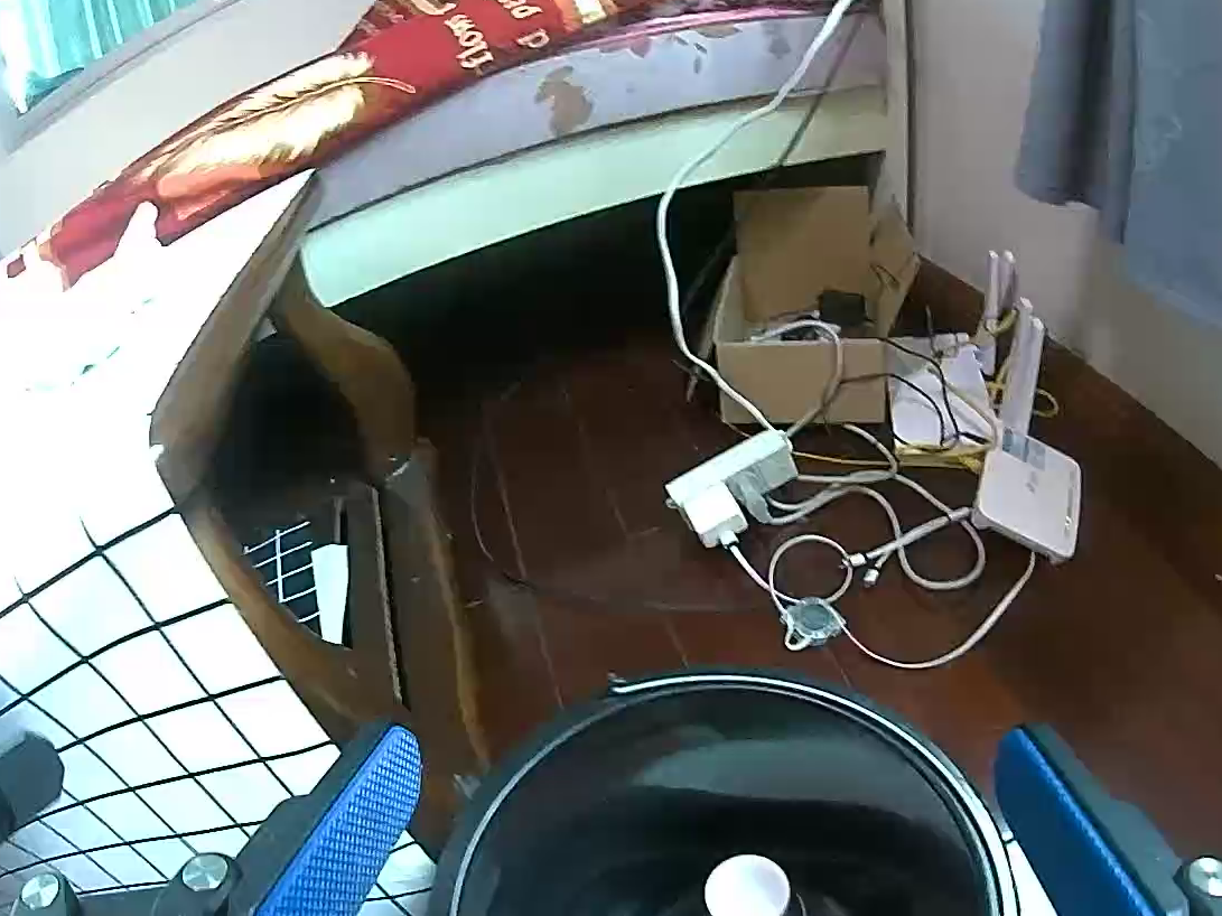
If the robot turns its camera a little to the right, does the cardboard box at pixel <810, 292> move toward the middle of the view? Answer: Yes
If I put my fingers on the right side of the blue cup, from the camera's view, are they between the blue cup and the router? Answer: Yes
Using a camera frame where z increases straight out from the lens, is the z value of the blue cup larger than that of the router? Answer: No
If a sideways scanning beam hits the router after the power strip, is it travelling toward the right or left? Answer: Right
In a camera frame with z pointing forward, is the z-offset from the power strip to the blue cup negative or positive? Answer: Negative
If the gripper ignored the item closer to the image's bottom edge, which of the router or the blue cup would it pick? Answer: The router
